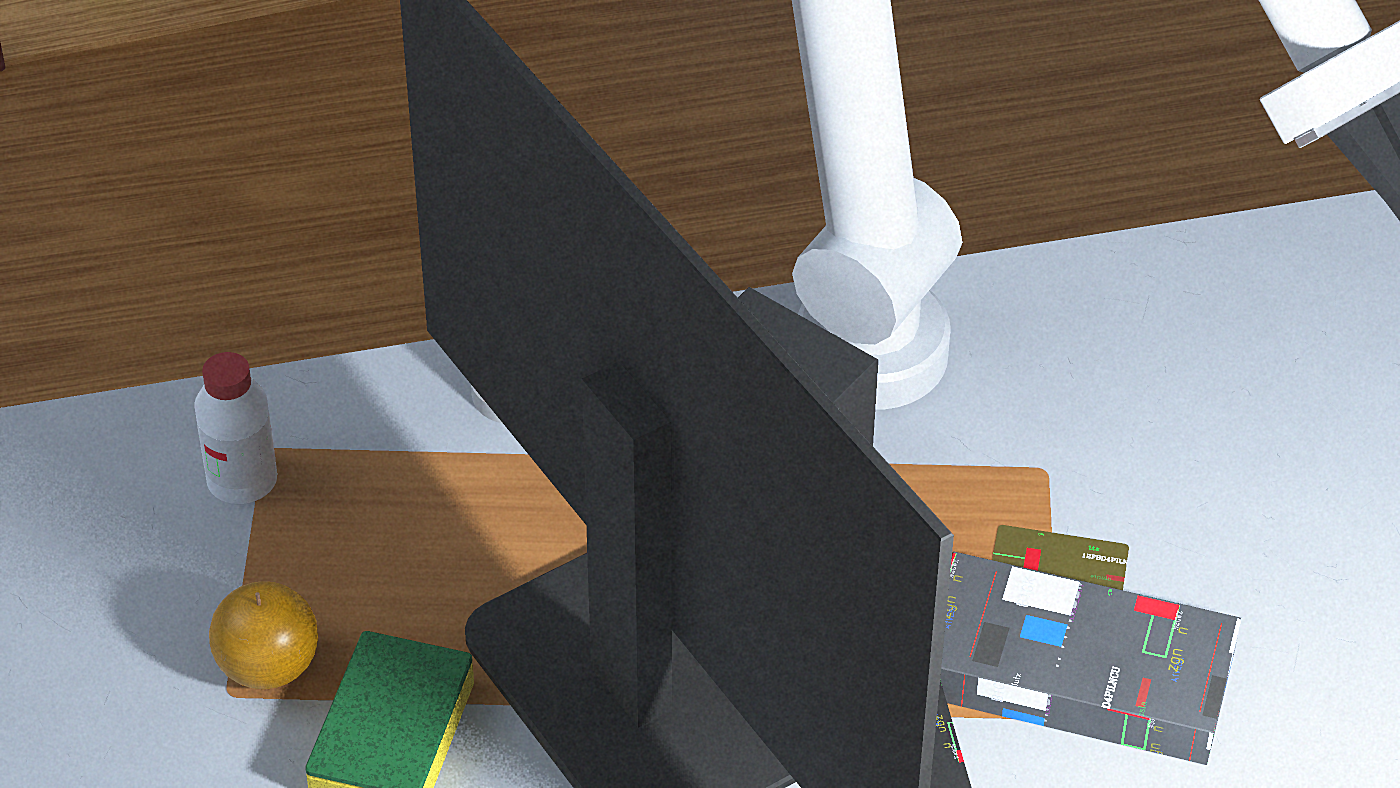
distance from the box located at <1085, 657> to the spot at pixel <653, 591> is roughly 0.29 meters
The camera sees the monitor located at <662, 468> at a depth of 1.91 meters.
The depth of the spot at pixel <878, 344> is 2.25 meters.
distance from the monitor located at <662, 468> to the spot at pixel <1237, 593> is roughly 0.45 meters
